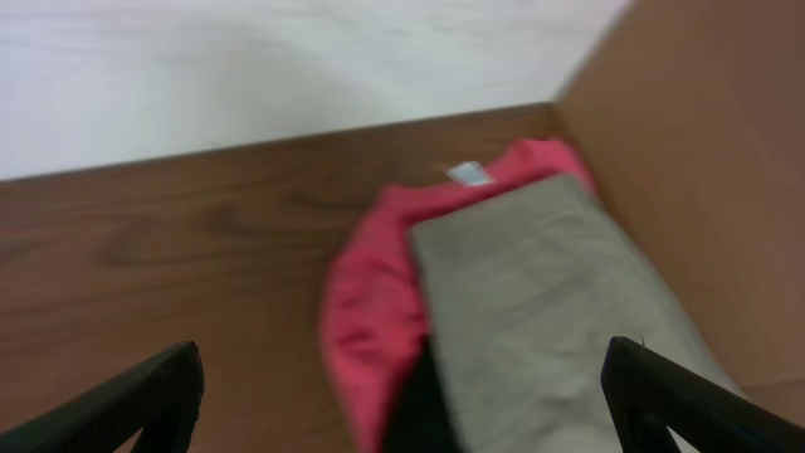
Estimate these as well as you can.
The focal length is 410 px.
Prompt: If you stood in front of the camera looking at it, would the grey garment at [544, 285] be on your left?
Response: Yes

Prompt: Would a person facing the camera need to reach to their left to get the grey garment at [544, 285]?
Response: Yes

